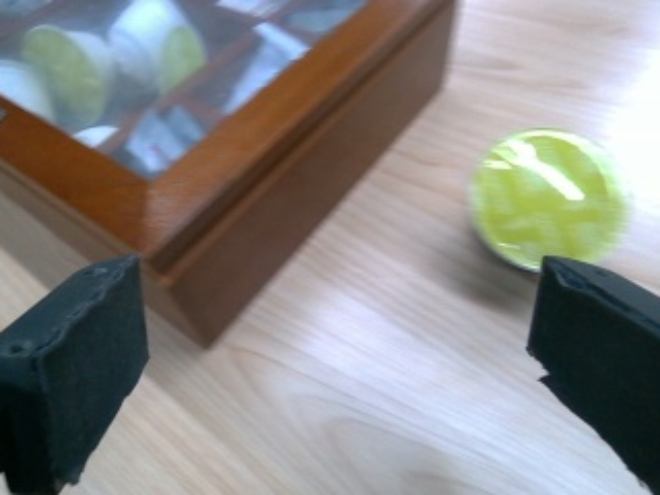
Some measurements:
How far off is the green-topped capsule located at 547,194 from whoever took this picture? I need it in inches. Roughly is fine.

About 6 in.

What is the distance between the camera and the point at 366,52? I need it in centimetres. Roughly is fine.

About 18 cm.

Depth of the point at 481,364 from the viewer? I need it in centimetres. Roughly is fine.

About 17 cm.

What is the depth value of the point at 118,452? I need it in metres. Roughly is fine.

About 0.15 m.

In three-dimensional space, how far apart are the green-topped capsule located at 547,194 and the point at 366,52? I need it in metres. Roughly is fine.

About 0.09 m.

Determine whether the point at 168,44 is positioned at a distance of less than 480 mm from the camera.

Yes.

